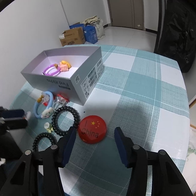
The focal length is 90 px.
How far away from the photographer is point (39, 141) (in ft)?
0.413

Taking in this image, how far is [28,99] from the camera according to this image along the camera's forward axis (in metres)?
0.193

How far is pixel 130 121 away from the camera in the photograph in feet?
0.426

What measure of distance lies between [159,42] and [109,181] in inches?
42.53

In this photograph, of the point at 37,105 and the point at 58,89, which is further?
the point at 37,105

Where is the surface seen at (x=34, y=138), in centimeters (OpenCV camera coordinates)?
(-11.8, 7.4, 13.0)

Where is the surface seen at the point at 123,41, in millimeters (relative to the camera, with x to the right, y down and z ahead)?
(388, -881, 1216)

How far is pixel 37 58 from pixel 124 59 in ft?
0.784

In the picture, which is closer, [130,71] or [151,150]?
[151,150]

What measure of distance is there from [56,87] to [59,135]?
7.7cm

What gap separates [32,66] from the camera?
19.8 cm

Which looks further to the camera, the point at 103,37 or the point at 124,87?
the point at 103,37

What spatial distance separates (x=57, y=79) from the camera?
0.120 metres

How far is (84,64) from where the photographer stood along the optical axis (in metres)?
0.128

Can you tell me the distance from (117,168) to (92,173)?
34mm

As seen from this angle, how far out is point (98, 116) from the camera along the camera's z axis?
136mm

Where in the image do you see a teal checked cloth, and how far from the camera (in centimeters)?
(146,93), 15.4 centimeters

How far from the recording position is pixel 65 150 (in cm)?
7.0
